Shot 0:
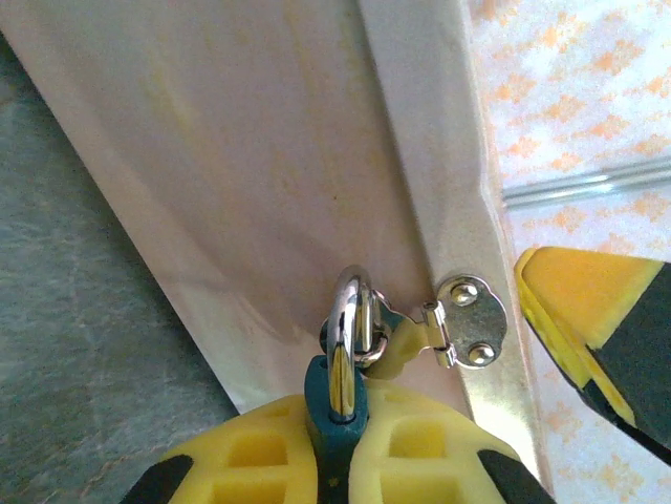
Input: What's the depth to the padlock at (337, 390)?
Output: 0.071 m
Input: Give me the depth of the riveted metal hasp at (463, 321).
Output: 0.094 m
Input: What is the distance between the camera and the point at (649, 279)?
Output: 0.133 m
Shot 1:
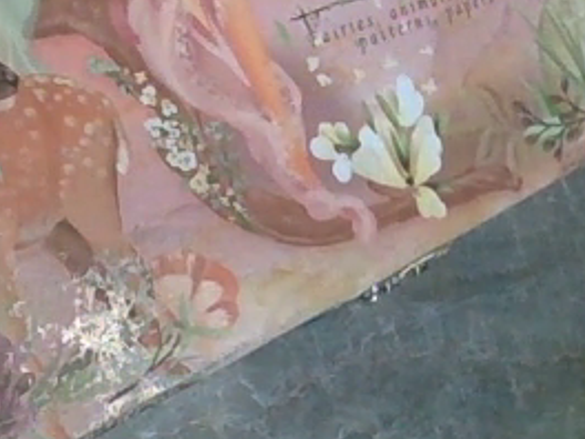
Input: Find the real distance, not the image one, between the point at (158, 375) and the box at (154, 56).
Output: 0.060 m
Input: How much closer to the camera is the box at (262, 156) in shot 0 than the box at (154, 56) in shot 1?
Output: 0.078 m
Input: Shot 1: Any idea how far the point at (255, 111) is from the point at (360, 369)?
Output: 0.135 m
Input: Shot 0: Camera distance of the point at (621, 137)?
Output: 0.662 m
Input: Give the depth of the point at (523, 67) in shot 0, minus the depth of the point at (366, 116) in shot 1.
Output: 0.352 m
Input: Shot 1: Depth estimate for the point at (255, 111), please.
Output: 0.179 m
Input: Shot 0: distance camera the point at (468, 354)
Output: 0.098 m
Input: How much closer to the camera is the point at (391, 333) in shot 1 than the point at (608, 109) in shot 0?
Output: 0.311 m
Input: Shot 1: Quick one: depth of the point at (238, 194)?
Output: 0.172 m
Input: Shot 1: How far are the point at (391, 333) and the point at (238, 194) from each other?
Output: 0.144 m
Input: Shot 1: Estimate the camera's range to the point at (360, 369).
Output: 0.290 m
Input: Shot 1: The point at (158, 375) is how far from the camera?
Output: 0.152 m
